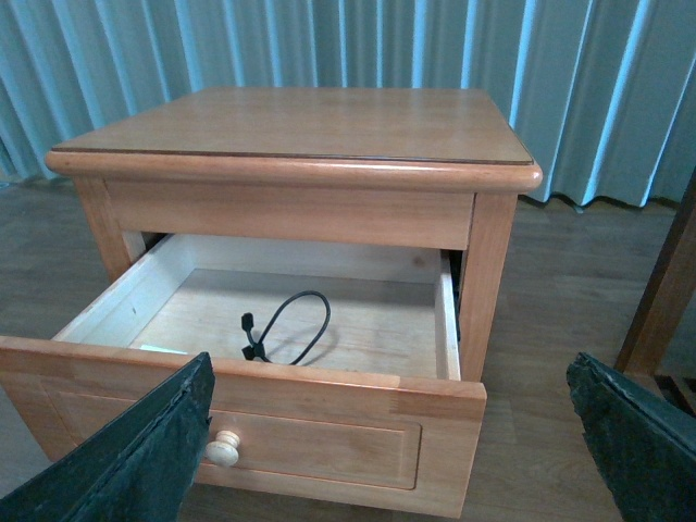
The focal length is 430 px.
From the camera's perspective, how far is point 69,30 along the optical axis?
1.449m

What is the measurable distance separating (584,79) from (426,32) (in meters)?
0.502

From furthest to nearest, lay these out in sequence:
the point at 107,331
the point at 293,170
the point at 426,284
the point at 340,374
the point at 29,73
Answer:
the point at 29,73, the point at 426,284, the point at 107,331, the point at 293,170, the point at 340,374

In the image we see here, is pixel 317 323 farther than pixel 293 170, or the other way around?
pixel 317 323

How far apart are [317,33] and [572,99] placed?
819 mm

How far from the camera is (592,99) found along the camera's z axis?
51.75 inches

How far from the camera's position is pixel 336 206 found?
42.2 cm

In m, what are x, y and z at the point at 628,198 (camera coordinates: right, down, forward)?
(0.924, -0.224, 1.419)

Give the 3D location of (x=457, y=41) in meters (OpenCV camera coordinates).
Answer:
(0.322, -0.665, 1.274)

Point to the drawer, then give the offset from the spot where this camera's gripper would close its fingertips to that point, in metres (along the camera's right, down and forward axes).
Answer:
[326,435], offset (-0.024, 0.103, 0.220)

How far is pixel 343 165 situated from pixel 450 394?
219 mm

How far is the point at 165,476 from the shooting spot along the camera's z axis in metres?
0.078

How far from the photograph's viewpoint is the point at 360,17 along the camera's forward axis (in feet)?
4.231

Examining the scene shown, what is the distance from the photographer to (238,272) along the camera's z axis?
1.994 feet

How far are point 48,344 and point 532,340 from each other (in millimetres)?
847

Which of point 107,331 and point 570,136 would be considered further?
point 570,136

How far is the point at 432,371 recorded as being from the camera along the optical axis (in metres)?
0.440

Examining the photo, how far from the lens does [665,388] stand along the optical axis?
2.361 ft
